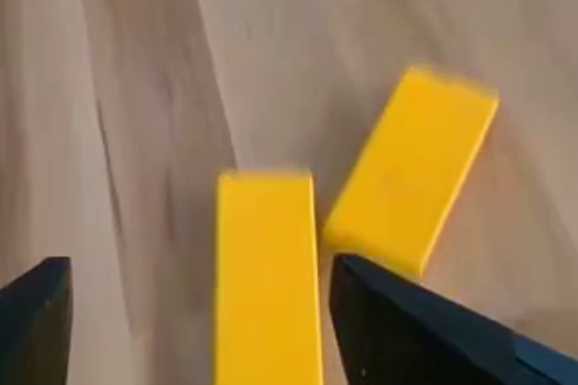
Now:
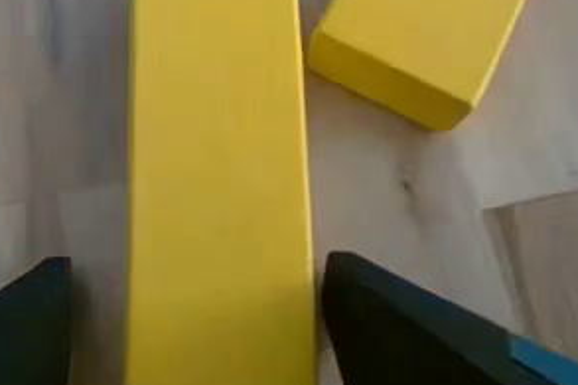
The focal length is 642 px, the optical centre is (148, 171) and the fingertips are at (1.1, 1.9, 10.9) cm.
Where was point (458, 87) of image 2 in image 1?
[411, 254]
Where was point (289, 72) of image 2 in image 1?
[308, 249]
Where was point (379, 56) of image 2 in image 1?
[364, 236]
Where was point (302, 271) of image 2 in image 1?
[316, 362]
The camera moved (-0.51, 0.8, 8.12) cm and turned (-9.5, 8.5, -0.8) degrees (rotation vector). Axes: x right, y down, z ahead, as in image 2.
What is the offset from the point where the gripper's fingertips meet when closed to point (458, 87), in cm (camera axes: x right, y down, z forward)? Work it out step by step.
Same point in image 1: (411, 254)
Lens distortion: small
Corrected for the turn = (411, 254) rotated by (9.5, -8.5, 0.8) degrees = (303, 148)
Shift in x = 303 - 458 = -155 px
Pixels from centre = 303 - 148 = 155 px
Depth = (focal length × move right - pixels from centre × move ahead) / shift = (642 × (-0.51) - 155 × 8.12) / (-155) = (-327.42 - 1258.6) / (-155) = -1586.02 / (-155) = 10.2 cm
Right of the camera = (x - centre x) × depth / focal length = (458 - 148) × 10.2 / 642 = 4.9 cm
Down from the camera = (y - centre y) × depth / focal length = (87 - 171) × 10.2 / 642 = -1.3 cm
Offset = (right, down, depth) - fingertips = (4.9, -1.3, 10.2) - (1.1, 1.9, 10.9) = (3.8, -3.2, -0.7) cm
Between the fingers? no
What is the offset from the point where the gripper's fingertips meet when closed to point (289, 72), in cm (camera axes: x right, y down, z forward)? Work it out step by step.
Same point in image 1: (308, 249)
Lens distortion: small
Corrected for the turn = (308, 249) rotated by (9.5, -8.5, 0.8) degrees = (209, 143)
Shift in x = 209 - 289 = -80 px
Pixels from centre = 209 - 148 = 61 px
Depth = (focal length × move right - pixels from centre × move ahead) / shift = (642 × (-0.51) - 61 × 8.12) / (-80) = (-327.42 - 495.32) / (-80) = -822.74 / (-80) = 10.3 cm
Right of the camera = (x - centre x) × depth / focal length = (289 - 148) × 10.3 / 642 = 2.3 cm
Down from the camera = (y - centre y) × depth / focal length = (72 - 171) × 10.3 / 642 = -1.6 cm
Offset = (right, down, depth) - fingertips = (2.3, -1.6, 10.3) - (1.1, 1.9, 10.9) = (1.2, -3.5, -0.6) cm
Between the fingers? no
